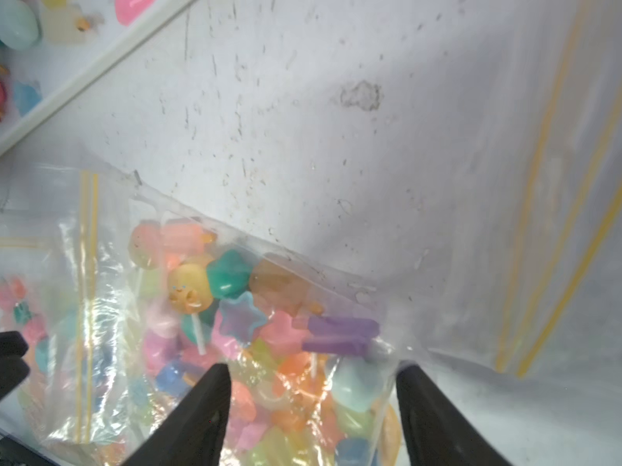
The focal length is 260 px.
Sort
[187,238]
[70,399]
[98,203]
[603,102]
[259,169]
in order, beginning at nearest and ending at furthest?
1. [603,102]
2. [259,169]
3. [187,238]
4. [98,203]
5. [70,399]

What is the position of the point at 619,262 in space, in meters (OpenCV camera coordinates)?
(0.089, 0.008, 0.076)

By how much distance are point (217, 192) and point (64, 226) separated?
0.139 metres

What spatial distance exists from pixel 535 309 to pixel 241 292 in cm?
11.2

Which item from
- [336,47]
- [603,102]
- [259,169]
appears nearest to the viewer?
[603,102]

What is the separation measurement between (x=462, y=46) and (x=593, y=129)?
0.137 feet

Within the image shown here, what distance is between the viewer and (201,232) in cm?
13.5

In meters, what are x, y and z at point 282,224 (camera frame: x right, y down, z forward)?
(-0.013, -0.004, 0.116)

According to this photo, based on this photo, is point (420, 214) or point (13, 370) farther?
point (13, 370)

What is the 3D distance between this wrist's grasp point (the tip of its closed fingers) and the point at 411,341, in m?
0.042

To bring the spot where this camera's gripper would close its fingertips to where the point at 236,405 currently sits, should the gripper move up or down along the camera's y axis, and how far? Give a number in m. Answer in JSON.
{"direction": "down", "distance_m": 0.031}

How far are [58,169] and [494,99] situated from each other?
9.45 inches

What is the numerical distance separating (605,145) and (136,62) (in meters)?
0.184

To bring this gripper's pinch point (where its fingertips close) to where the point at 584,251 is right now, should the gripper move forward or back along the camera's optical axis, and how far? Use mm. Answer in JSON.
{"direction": "back", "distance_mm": 18}

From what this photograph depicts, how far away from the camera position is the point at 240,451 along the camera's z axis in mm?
138

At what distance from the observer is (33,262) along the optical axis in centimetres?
20.6

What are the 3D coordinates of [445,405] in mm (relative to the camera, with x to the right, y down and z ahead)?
(37, 44, 72)

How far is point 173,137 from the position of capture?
128 millimetres

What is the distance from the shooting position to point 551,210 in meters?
0.079

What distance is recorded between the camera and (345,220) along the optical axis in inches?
4.12

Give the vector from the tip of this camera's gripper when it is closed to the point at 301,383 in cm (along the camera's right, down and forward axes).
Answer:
(-0.4, 1.3, 2.1)

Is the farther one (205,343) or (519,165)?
(205,343)

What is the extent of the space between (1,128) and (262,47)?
0.214 m

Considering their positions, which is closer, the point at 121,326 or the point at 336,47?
the point at 336,47

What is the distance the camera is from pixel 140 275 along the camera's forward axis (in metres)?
0.160

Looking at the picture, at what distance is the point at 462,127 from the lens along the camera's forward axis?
8.3 cm

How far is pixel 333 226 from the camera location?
10.7cm
